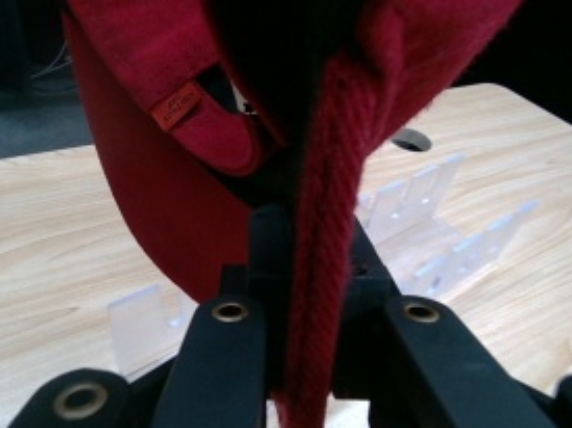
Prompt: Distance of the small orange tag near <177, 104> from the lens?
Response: 13.5 cm

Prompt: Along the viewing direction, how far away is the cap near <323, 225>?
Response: 6.7 cm

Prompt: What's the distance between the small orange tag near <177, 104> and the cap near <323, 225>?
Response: 8.5 cm

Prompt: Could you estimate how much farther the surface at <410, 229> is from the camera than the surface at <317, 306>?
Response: 44.1 cm

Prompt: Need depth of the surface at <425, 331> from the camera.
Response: 7.3 cm

